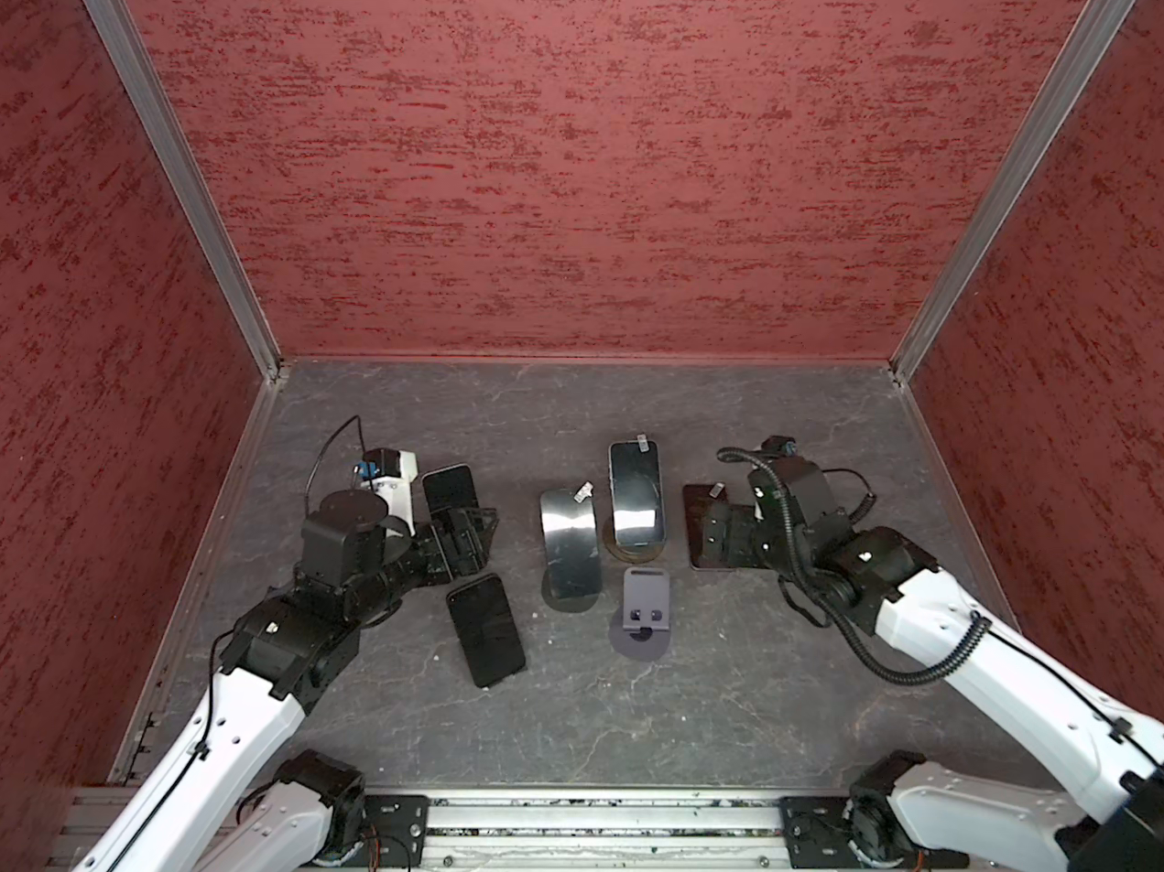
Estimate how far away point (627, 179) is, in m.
0.97
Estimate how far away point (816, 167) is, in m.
0.96
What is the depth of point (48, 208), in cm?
72.6
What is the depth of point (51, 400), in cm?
73.0
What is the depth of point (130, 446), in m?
0.87
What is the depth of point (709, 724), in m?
0.83
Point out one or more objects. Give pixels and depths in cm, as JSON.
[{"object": "black phone", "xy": [484, 608], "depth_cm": 81.7}, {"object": "black phone", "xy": [443, 489], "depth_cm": 91.2}, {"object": "dark round centre stand", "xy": [573, 605], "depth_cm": 92.4}, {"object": "reflective phone on centre stand", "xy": [572, 581], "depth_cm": 88.5}]
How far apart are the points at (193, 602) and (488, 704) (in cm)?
47.5
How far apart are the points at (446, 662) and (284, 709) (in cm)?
41.0
